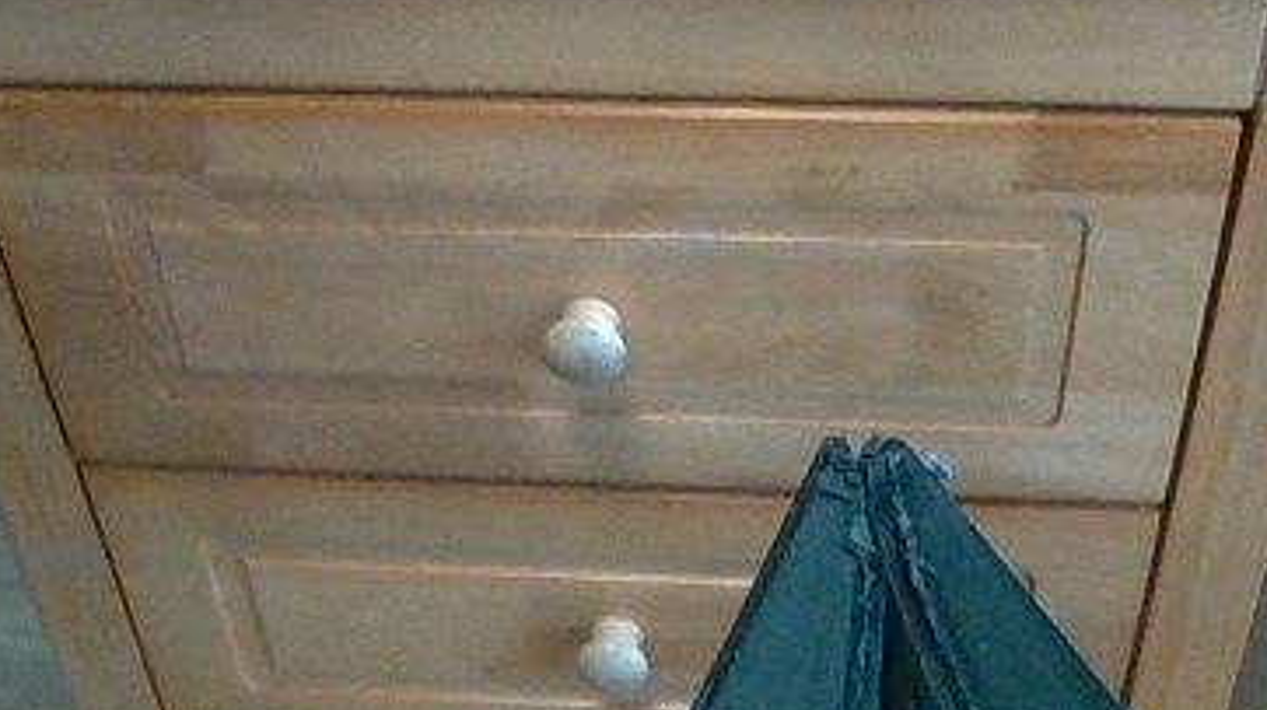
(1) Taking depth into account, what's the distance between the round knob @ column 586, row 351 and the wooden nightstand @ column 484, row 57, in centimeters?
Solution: about 9.2 centimeters
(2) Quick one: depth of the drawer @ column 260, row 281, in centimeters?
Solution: about 43.3 centimeters
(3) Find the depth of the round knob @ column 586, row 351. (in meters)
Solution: about 0.412 meters
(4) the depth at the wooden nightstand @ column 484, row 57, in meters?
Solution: about 0.390 meters
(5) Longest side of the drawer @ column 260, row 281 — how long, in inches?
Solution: about 14.5 inches
